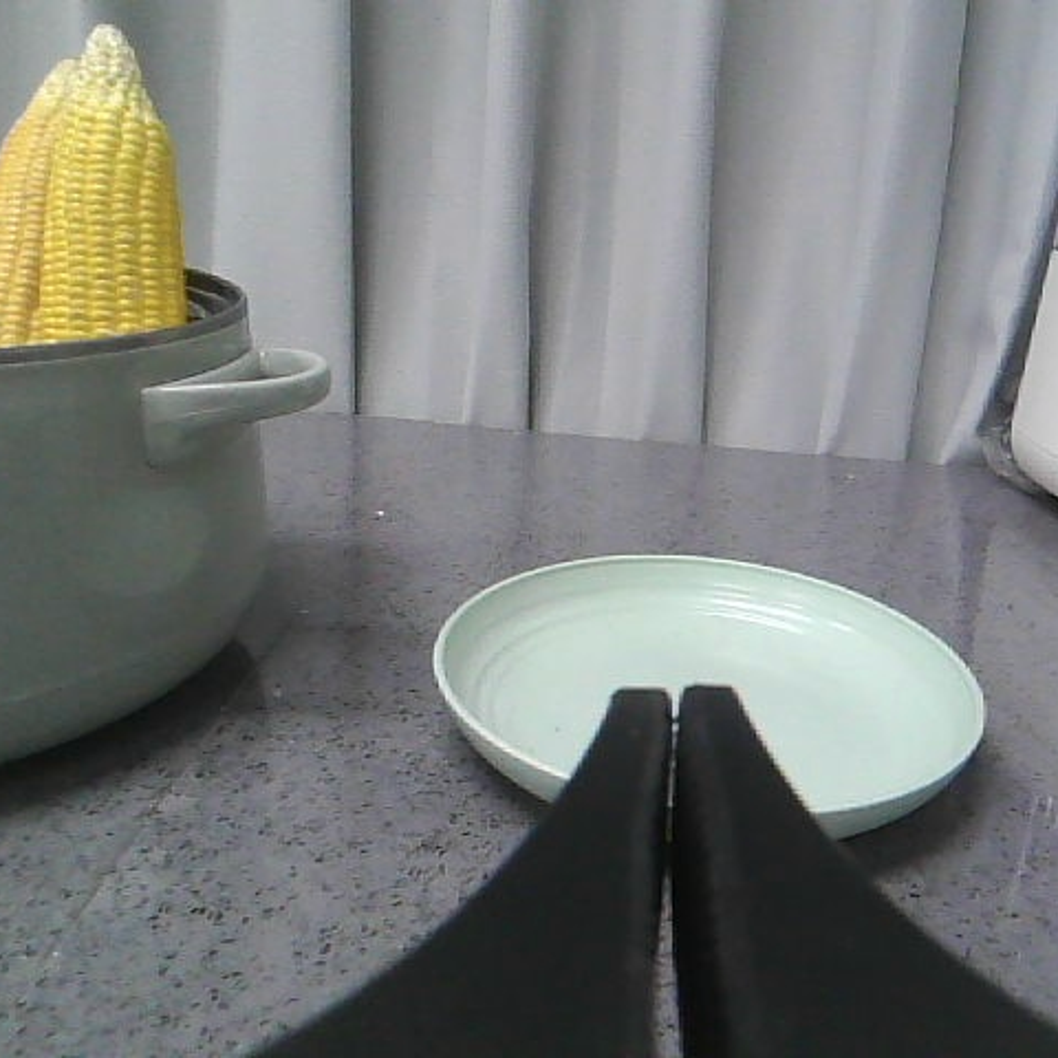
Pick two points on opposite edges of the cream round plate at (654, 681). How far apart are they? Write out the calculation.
Real size: about 19.2 cm
Edge pixels: (434, 653), (980, 724)
Size in the image = sqrt((980 - 434)^2 + (724 - 653)^2) = 551 px
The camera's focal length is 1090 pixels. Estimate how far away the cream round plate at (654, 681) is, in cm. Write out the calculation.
Distance from the camera = focal length * real size / size in the image = 1090 * 19.2 / 551 = 38.0 cm
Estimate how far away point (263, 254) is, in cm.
74.6
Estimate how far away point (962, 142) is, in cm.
74.6
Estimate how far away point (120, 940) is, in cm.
28.2
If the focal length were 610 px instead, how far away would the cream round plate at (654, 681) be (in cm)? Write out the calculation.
Distance from the camera = focal length * real size / size in the image = 610 * 19.2 / 551 = 21.3 cm
